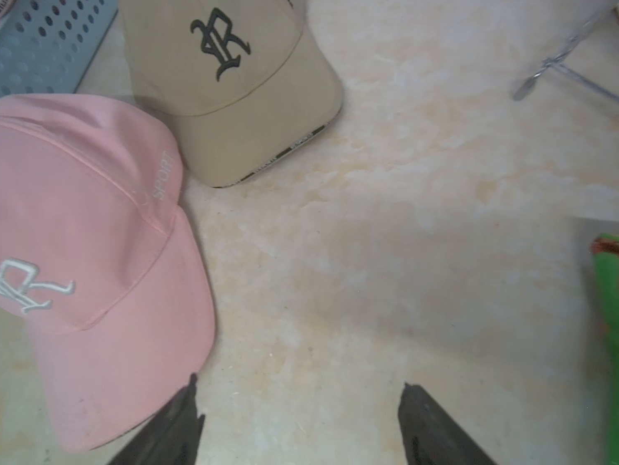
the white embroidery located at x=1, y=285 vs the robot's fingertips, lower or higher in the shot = higher
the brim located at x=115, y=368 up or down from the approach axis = down
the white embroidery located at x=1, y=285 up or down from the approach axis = down
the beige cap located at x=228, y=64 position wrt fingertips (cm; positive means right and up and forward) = [-6.4, 10.1, 20.4]
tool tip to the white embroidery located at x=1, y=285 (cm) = 21.4
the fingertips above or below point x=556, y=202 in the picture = below
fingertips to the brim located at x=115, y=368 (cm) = 19.7
